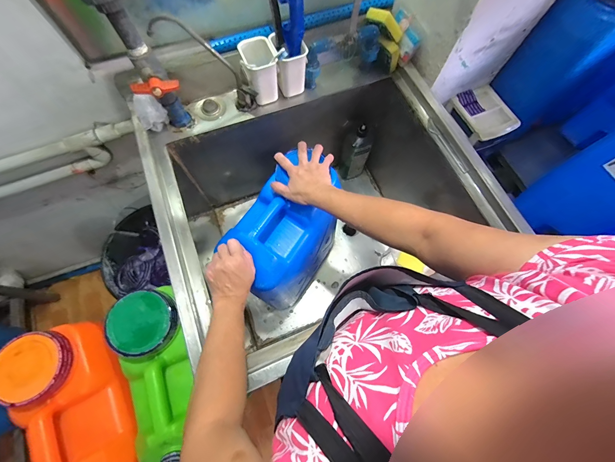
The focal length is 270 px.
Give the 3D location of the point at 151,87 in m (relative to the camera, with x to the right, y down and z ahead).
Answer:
(-0.311, -0.286, 0.538)

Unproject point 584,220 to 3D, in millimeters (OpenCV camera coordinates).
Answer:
(667, -25, 651)

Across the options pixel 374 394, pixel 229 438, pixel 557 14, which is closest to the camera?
pixel 374 394

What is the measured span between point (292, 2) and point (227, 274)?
0.557m

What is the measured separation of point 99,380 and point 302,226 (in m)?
0.517

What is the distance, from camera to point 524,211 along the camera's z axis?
763 millimetres

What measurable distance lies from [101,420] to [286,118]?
0.993 meters

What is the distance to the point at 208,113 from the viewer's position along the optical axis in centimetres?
67.7

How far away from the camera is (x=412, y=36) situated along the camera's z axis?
0.663 metres

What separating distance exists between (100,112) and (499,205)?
0.992m

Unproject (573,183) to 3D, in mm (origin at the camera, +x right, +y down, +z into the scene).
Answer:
(624, -112, 633)

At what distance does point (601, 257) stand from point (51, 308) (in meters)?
2.024

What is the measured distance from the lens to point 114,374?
0.567 m

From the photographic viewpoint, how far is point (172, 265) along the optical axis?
526mm

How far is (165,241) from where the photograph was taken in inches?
21.20

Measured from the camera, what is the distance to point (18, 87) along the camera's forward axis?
58.3cm

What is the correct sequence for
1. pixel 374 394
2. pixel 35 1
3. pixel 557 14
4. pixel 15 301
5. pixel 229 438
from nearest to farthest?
pixel 374 394, pixel 229 438, pixel 35 1, pixel 557 14, pixel 15 301

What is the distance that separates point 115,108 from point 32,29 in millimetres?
202

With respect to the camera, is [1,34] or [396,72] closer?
[1,34]

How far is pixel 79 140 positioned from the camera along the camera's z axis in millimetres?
719

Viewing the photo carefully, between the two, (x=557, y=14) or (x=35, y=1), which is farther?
(x=557, y=14)

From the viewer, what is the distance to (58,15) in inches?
20.02

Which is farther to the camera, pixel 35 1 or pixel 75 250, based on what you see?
pixel 75 250
